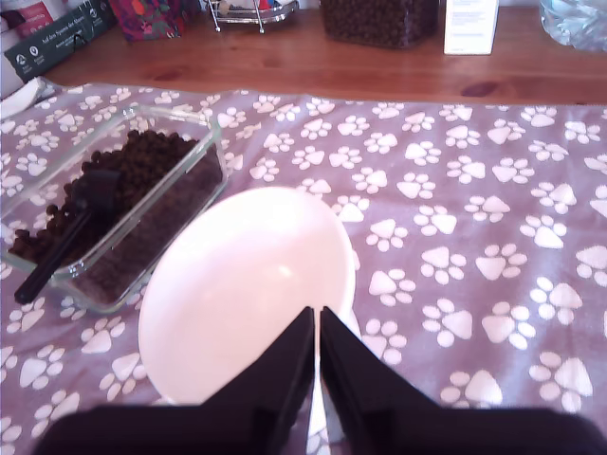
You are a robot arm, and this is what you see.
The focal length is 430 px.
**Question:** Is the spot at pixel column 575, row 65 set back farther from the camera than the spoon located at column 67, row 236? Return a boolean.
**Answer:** true

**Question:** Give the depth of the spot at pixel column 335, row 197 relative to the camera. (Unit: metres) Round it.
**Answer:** 0.37

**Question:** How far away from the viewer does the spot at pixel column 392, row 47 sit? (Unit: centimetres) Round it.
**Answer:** 55

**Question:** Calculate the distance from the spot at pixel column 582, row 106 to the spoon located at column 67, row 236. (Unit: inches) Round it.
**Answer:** 18

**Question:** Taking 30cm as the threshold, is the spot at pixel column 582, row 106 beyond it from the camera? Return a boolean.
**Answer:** true

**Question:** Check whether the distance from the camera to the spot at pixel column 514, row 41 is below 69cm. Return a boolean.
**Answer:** true

